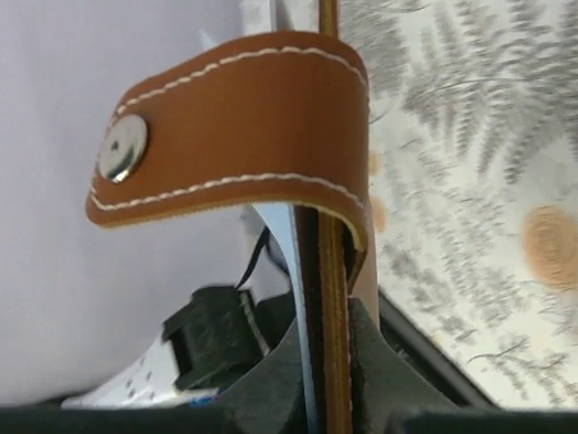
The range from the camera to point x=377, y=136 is 381 mm.
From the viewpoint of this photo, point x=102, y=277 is 772 mm away.
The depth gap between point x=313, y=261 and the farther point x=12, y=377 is 684 mm.
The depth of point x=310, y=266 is 89 mm.
